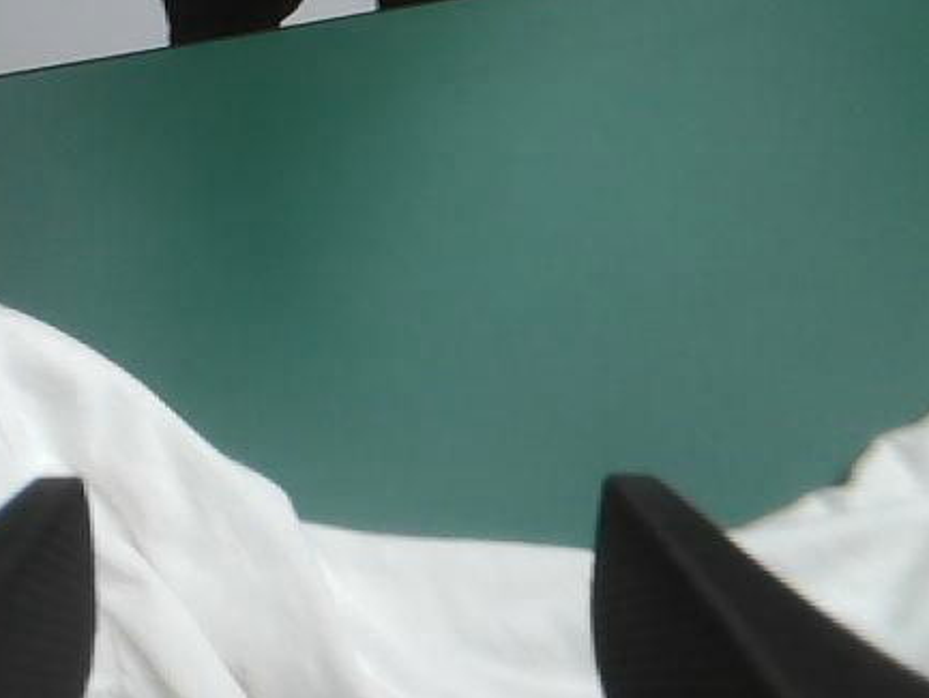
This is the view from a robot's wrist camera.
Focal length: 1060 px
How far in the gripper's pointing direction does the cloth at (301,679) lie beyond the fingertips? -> around 17.9 cm
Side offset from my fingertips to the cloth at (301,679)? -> left by 1.4 cm
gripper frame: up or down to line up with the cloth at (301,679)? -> down
